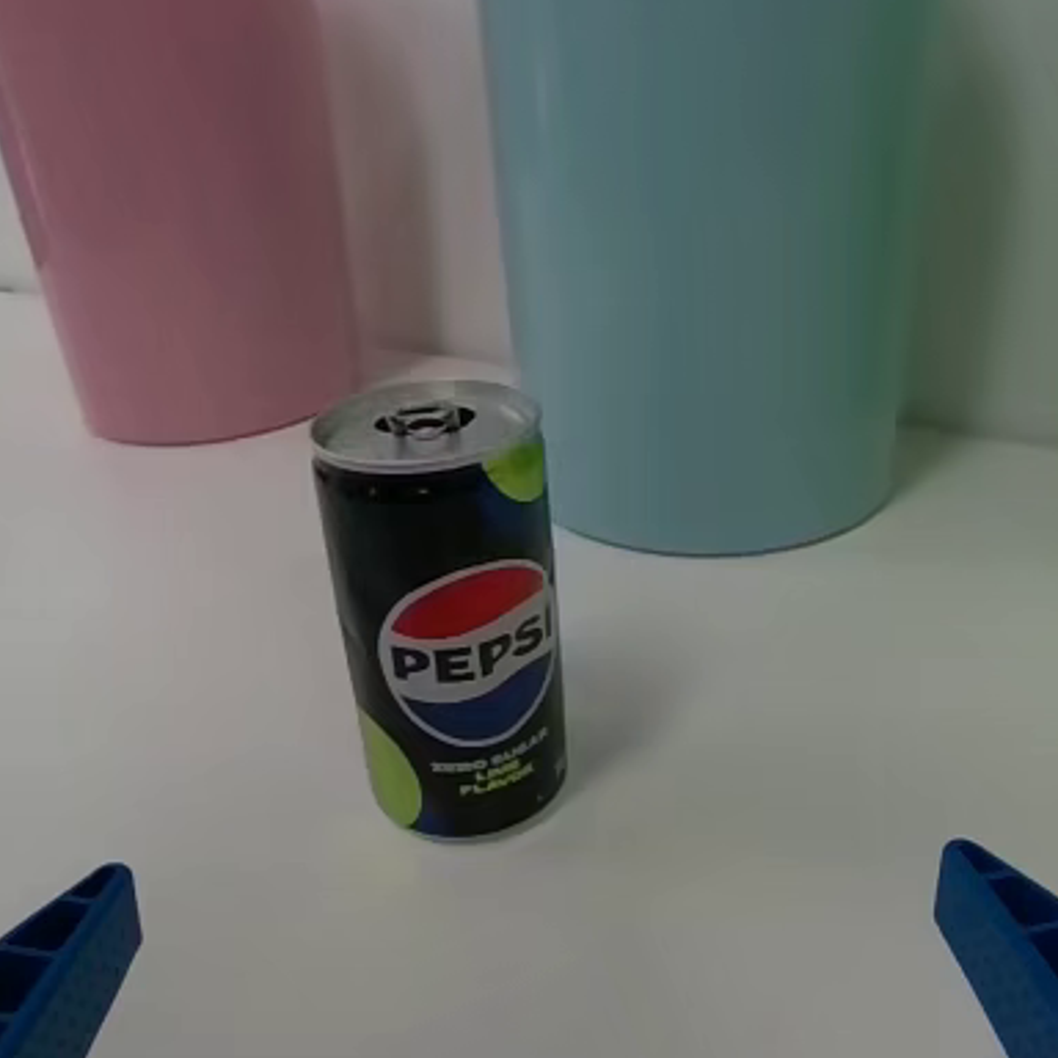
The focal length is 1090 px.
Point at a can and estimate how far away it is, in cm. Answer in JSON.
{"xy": [439, 530], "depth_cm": 22.8}
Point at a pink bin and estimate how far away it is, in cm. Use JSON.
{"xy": [163, 139], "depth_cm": 45.7}
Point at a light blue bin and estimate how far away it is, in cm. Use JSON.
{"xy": [706, 108], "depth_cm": 31.6}
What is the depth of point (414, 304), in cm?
61.4
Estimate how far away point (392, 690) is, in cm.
24.8
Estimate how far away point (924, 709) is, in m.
0.304
